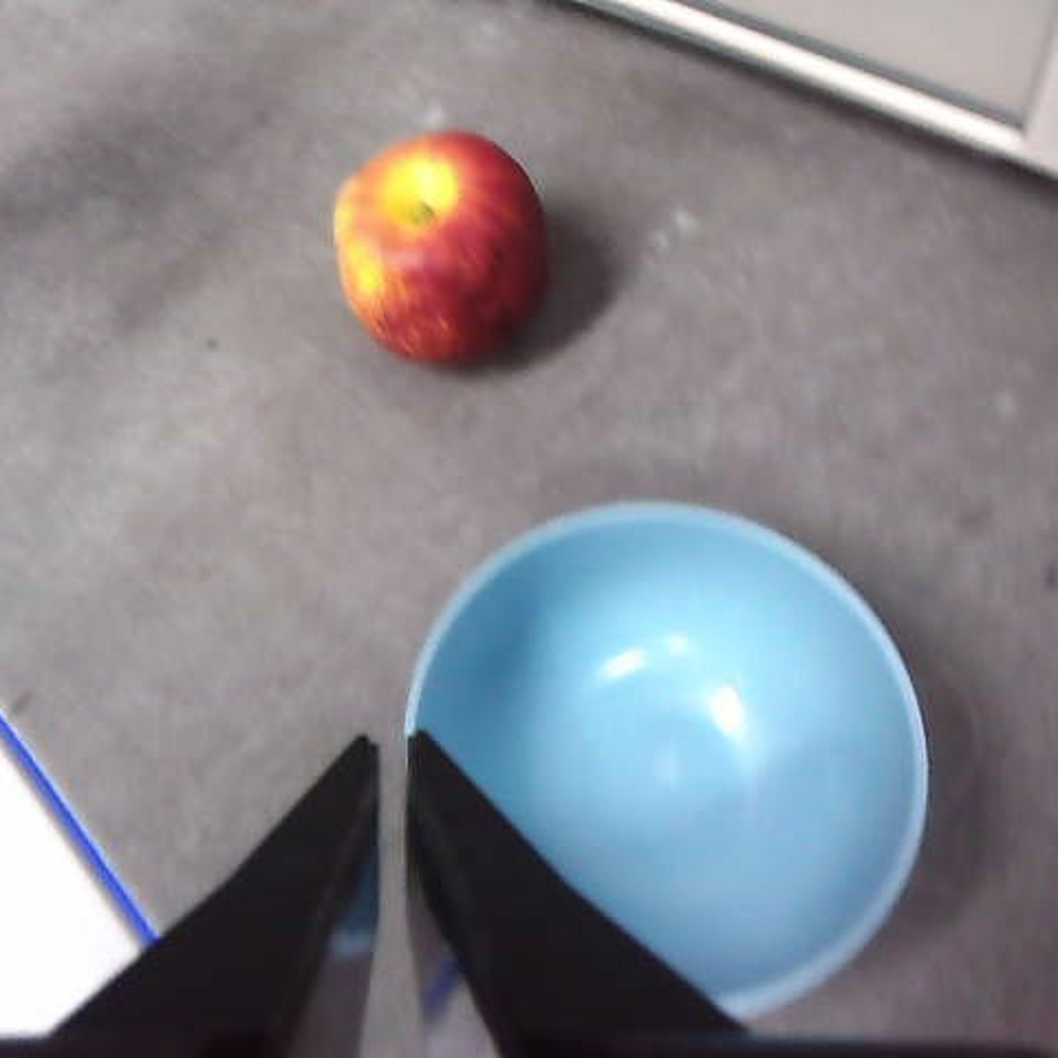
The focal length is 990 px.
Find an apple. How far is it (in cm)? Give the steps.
Pixel: (441, 225)
Edges: (439, 133), (439, 360)
Span in the image = 360 − 133 = 227 px
Physical span ≈ 7.5 cm
Depth = focal length × physical span ÷ span in the image = 990 × 7.5 ÷ 227 = 32.7 cm
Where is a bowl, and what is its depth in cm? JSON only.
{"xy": [662, 684], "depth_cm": 29.4}
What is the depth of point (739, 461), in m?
0.322
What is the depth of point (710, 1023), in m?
0.067
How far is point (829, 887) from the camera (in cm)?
24.2
